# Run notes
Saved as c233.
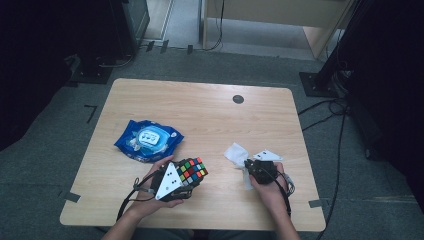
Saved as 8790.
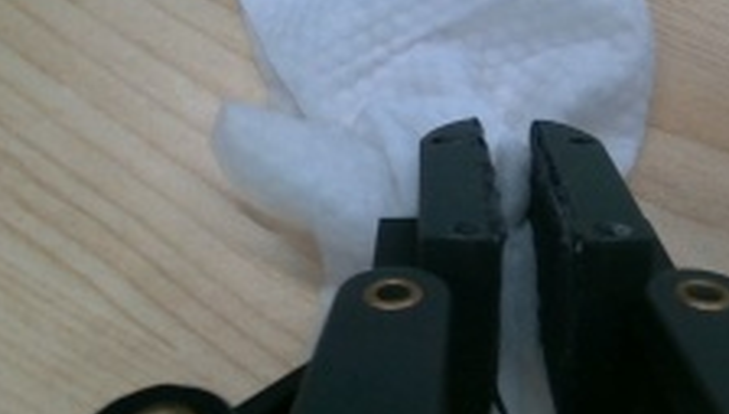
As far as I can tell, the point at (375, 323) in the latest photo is 6.6cm from the camera.
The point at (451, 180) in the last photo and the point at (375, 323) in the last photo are 2.5cm apart.
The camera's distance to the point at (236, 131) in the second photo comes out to 11.1cm.
